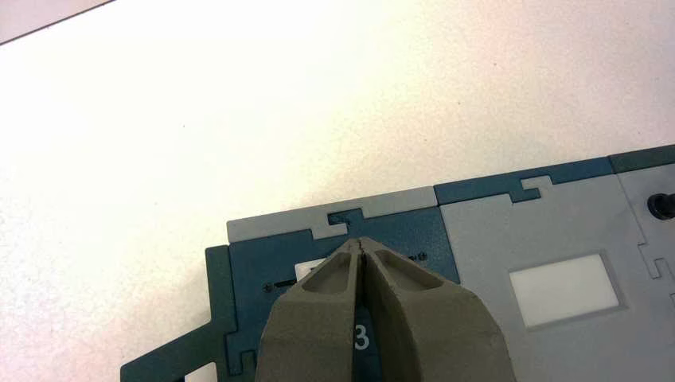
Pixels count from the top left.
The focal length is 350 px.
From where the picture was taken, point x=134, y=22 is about 279 millimetres away.
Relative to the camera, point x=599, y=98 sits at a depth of 296 millimetres.
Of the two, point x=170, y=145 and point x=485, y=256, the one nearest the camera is point x=485, y=256.
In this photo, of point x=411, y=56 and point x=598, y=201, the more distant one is point x=411, y=56.
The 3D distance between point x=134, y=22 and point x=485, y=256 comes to 313 millimetres.
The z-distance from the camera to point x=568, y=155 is 278 millimetres.
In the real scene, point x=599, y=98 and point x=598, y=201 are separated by 179 millimetres, point to point.
